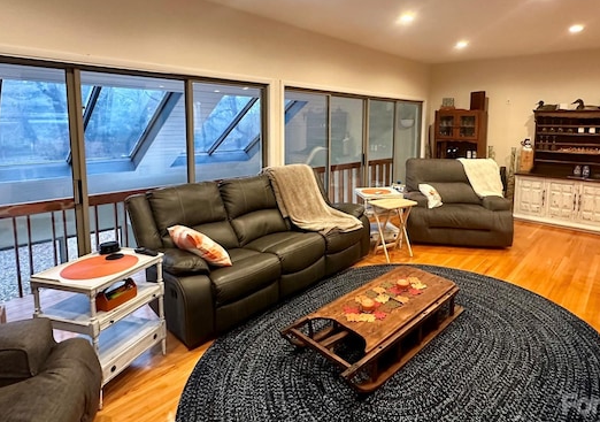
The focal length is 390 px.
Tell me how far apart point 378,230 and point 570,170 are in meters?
3.55

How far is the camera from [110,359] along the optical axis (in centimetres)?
225

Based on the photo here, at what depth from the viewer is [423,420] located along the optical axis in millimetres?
2011

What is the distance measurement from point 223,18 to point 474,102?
4.63m

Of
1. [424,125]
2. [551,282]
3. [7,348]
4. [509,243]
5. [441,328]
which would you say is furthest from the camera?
[424,125]

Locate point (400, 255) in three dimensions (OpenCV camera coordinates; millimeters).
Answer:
(1176, 518, 4574)

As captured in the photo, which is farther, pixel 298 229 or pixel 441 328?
pixel 298 229

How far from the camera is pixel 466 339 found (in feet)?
9.01

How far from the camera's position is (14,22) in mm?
2645

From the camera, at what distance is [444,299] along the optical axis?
2735mm

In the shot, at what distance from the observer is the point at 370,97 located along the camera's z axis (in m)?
5.86

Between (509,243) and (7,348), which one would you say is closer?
(7,348)

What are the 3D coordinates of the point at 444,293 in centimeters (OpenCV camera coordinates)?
(102, 58, 276)

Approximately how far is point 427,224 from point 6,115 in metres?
4.33

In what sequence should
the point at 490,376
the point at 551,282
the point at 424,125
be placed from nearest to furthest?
1. the point at 490,376
2. the point at 551,282
3. the point at 424,125

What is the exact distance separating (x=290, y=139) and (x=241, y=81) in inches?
44.1

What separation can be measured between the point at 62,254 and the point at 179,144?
4.93 feet

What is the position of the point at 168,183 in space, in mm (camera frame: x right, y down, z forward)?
(-1455, -311, 4423)

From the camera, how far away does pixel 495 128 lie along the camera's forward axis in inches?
261

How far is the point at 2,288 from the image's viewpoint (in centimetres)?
363

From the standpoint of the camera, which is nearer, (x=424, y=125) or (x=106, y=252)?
(x=106, y=252)

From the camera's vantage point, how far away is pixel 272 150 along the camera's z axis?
4568 millimetres

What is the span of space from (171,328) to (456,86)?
20.6ft
